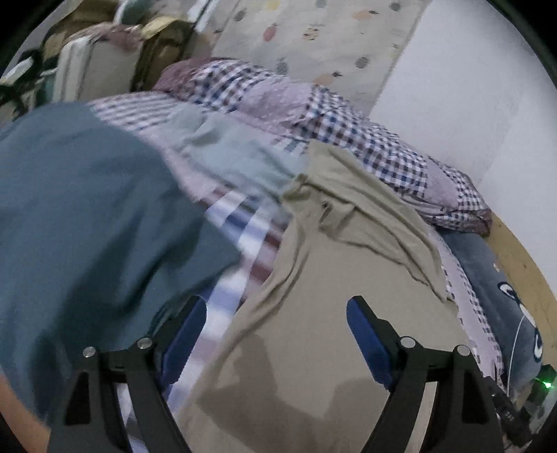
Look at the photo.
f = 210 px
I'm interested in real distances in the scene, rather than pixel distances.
Compute the norm of the vector from point (316, 416) to point (280, 233).
7.7 inches

Compute the norm of the vector from point (442, 144) to point (290, 317).
63.2 inches

Compute the norm of the vector from point (393, 343) to point (333, 215).
10.2 inches

Estimate the camera's range to point (393, 343).
2.7 inches

Could you estimate how much farther point (290, 317) is from the camera than point (316, 416)?
2.3 inches

Estimate the distance between the camera and point (442, 144).
40.4 inches

depth check: point (333, 215) vs point (149, 110), which is farther
Point (149, 110)

Please tell me the depth of point (280, 233) as seen from the camera.
9.9 inches

